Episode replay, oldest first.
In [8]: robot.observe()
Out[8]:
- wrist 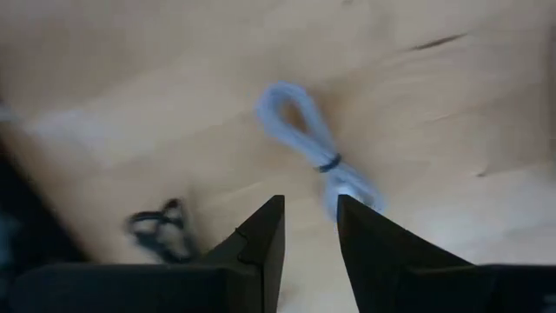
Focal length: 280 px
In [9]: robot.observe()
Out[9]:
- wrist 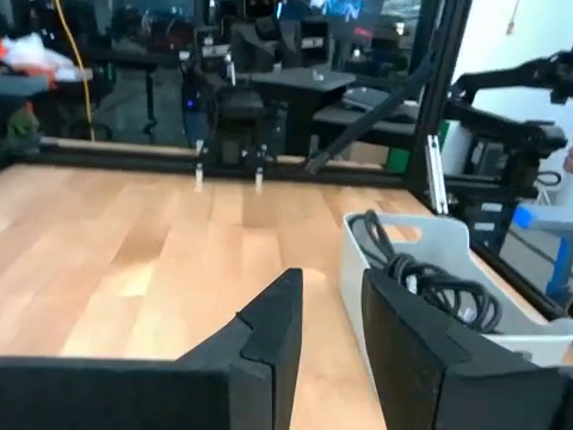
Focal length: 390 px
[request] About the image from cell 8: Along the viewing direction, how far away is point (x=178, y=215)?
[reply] 205 mm
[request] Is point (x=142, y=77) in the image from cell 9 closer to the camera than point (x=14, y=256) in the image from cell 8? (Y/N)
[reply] N
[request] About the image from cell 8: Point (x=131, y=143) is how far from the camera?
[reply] 192 mm
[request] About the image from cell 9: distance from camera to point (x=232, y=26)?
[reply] 514 mm
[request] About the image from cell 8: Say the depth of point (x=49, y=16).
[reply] 163 mm
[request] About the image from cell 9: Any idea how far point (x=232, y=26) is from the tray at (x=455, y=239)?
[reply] 389 mm
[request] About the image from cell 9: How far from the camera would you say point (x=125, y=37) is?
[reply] 2828 mm
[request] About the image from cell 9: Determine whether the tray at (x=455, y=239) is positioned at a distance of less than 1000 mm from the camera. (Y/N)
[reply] Y
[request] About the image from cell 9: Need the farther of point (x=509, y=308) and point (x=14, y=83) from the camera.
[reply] point (x=14, y=83)
